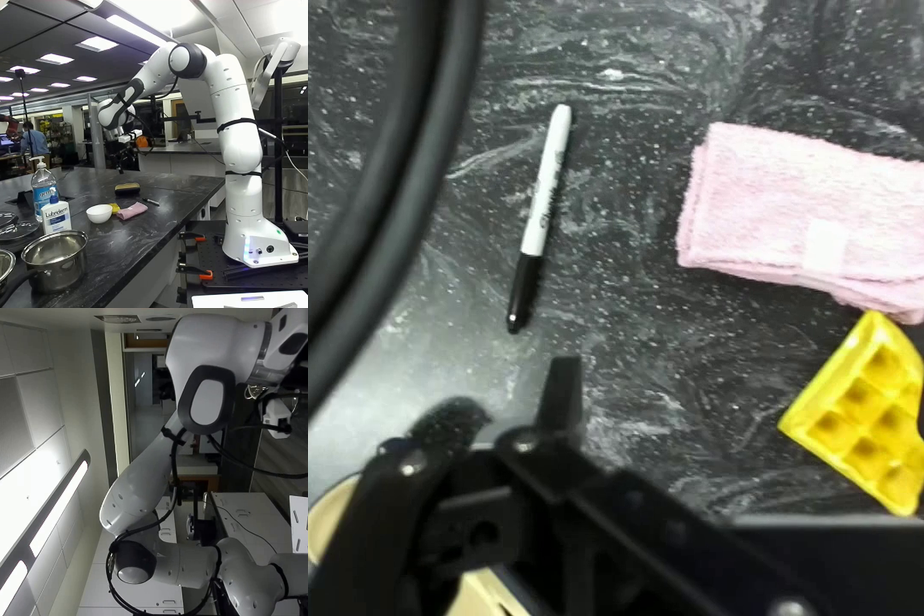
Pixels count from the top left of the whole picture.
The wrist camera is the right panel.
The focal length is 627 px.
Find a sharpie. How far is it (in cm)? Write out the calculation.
Location: (541, 206)
Edge pixels: (514, 332), (562, 104)
Span in pixels = sqrt((562 - 514)**2 + (332 - 104)**2) = 233 px
True span ~ 13.6 cm
Depth = focal length * true span / span in pixels = 627 * 13.6 / 233 = 36.6 cm
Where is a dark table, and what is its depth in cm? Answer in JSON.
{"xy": [626, 325], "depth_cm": 37.7}
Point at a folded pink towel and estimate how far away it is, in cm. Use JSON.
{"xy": [832, 206], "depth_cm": 32.1}
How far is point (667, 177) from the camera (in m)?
0.356
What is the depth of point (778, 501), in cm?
38.1
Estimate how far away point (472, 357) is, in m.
0.400
